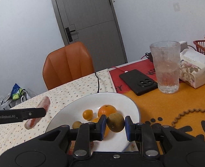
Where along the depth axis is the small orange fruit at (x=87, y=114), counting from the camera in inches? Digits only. 10.9
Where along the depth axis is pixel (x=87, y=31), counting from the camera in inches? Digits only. 69.0
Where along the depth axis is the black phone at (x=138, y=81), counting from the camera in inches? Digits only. 14.4
